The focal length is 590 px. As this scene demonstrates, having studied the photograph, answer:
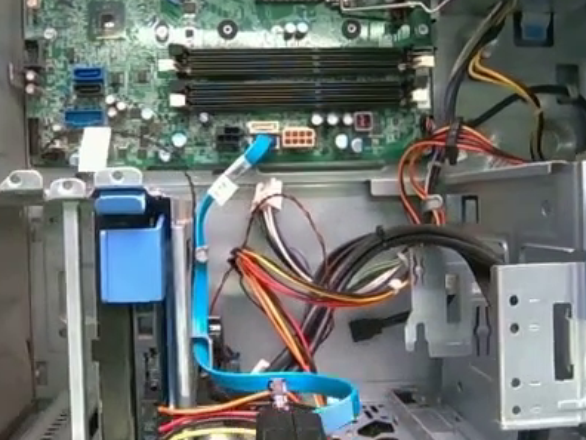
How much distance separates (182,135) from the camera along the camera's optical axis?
338 mm

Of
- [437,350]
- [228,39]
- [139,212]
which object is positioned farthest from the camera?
[228,39]

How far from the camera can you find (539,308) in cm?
22.0

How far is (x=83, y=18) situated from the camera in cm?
33.6

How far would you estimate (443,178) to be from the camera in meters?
0.34

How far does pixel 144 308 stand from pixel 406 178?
0.20 m

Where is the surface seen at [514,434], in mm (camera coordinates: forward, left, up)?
(282, -104, -101)

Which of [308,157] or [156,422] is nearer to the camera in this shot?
[156,422]

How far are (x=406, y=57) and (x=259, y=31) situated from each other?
0.09m

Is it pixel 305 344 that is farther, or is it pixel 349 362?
pixel 349 362

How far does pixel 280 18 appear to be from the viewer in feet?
1.15

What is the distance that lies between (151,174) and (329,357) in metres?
0.16

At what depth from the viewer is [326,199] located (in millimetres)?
367

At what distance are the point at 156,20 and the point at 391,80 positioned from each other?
14.6 centimetres

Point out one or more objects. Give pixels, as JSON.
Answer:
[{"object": "blue data cable", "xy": [275, 382]}]

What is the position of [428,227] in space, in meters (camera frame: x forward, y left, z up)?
(0.308, -0.070, -0.004)

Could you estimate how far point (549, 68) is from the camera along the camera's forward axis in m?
0.38

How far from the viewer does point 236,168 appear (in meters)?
0.30
